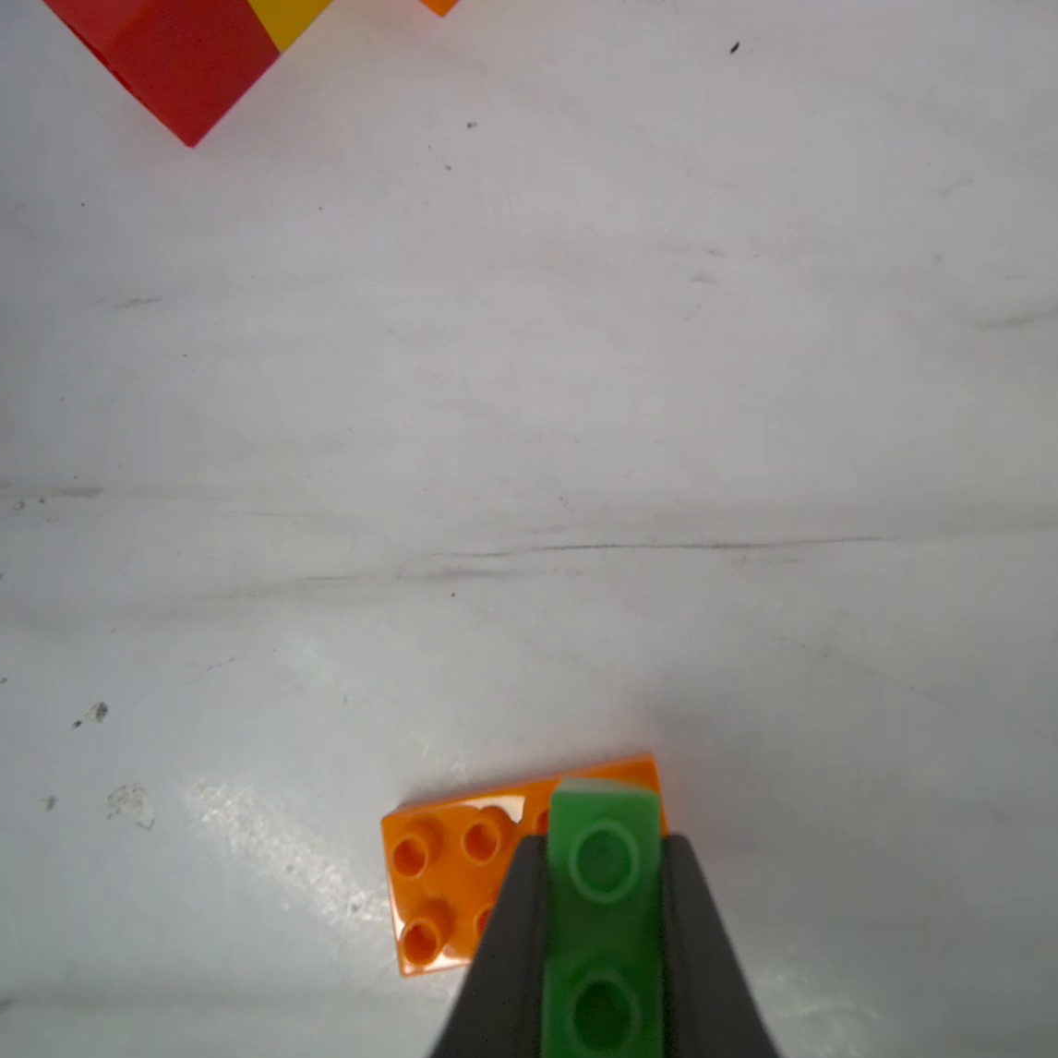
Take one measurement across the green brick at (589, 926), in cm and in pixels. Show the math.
Actual size: about 1.5 cm
Opposite edges: (548, 926), (660, 927)
Apparent size = sqrt((660 - 548)^2 + (927 - 926)^2) = 112 px
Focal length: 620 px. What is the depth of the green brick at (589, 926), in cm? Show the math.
Distance = focal length * actual size / apparent size = 620 * 1.5 / 112 = 8.3 cm
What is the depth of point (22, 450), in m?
0.17
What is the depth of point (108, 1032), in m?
0.15
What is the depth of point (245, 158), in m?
0.18
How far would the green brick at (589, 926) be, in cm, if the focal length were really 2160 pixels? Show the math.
Distance = focal length * actual size / apparent size = 2160 * 1.5 / 112 = 28.9 cm
